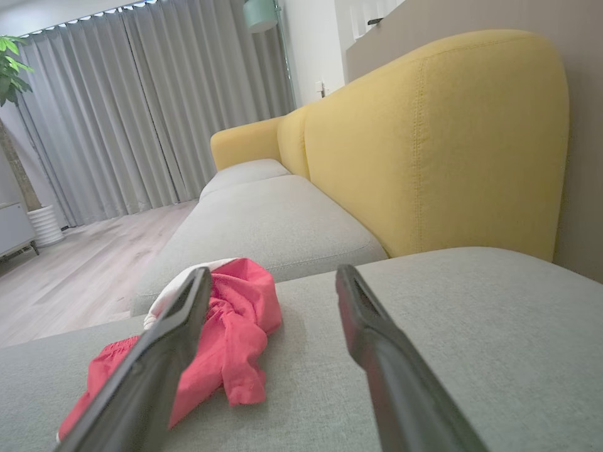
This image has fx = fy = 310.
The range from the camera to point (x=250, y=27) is 289.3 centimetres.
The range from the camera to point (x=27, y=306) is 145.5 centimetres.
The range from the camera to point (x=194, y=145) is 346.8 centimetres.
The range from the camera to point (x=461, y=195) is 57.9 centimetres.
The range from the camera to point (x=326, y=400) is 23.7 centimetres.
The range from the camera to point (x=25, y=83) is 252.7 centimetres.
